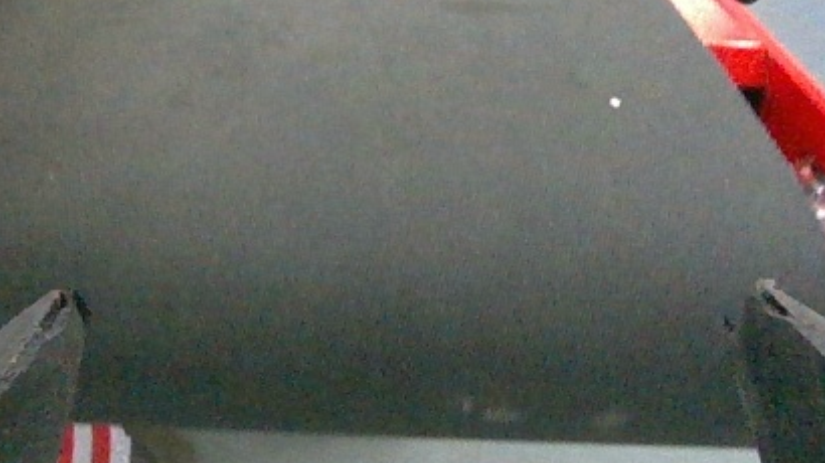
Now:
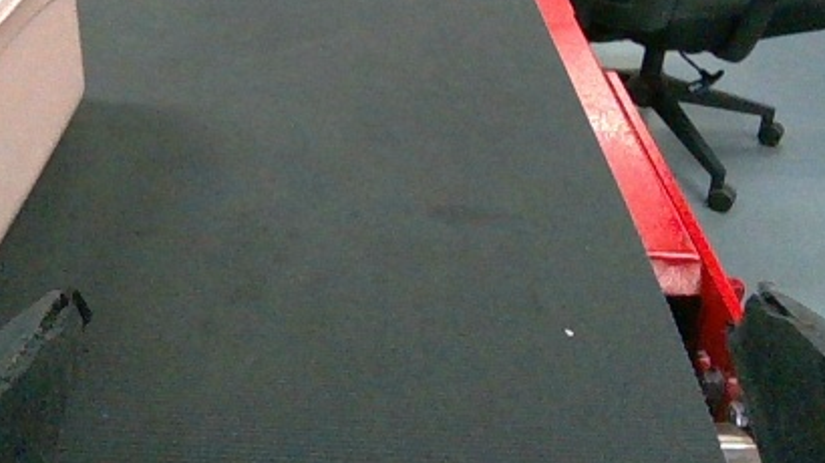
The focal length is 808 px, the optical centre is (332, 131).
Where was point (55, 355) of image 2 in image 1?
on the gripper
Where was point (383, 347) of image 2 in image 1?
[392, 113]
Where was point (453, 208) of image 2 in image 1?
[471, 4]
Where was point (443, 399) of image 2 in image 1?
[467, 159]
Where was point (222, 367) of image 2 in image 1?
[197, 130]
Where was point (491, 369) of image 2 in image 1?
[525, 132]
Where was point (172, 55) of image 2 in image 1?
out of view
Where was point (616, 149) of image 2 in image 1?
out of view
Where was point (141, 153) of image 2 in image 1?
out of view
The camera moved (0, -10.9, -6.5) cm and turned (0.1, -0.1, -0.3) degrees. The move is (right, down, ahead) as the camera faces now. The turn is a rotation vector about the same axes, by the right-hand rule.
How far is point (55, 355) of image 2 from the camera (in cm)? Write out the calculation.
In image 1: it moves with the camera, so can't triangulate
Estimated depth ≈ 9.5 cm
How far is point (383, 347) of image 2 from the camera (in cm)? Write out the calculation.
In image 1: (392, 113)
Lens distortion: small
With the camera's turn undone = (392, 113) rotated by (-0.1, 0.1, 0.3) degrees = (394, 115)
Disparity in y = 115 − 347 = -232 px
Pixels from centre = 115 − 131 = -16 px
Depth = (focal length × move down − pixels from centre × move ahead) ÷ disparity = (808 × (-10.9) − (-16) × (-6.5)) ÷ (-232) = (-8807.2 − 104) ÷ (-232) = -8911.2 ÷ (-232) = 38.4 cm
